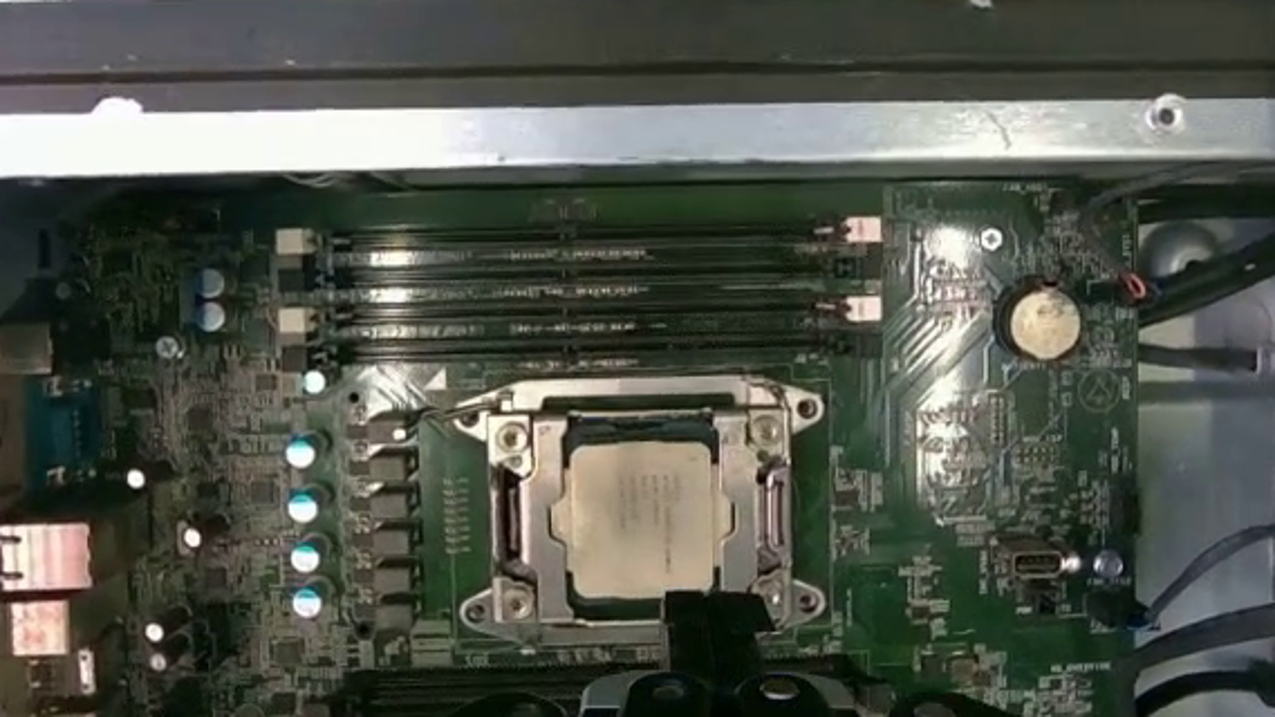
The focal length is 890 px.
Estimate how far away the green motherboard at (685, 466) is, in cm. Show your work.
Real span ~ 30.3 cm
Edge pixels: (23, 515), (1134, 434)
Apparent span = sqrt((1134 - 23)**2 + (515 - 434)**2) = 1114 px
Distance from the camera = focal length * real span / apparent span = 890 * 30.3 / 1114 = 24.2 cm
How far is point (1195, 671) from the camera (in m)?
0.269
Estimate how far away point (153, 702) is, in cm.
24.6
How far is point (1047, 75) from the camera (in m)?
0.099
